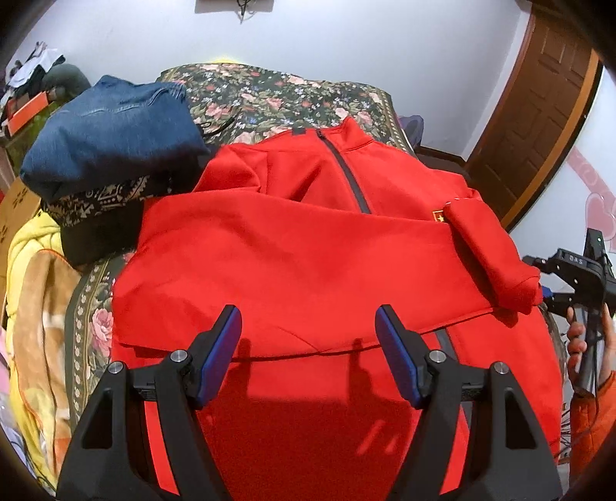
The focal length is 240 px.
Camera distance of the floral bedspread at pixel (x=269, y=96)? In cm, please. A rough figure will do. Approximately 52 cm
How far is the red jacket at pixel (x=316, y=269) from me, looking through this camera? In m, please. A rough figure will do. Approximately 0.21 m
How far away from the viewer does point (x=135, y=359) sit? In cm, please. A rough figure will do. Approximately 15 cm
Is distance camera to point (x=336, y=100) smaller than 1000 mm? Yes
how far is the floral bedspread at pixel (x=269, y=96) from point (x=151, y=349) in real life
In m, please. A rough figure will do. Approximately 0.60 m
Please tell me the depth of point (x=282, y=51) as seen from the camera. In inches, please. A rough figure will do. Approximately 38 in
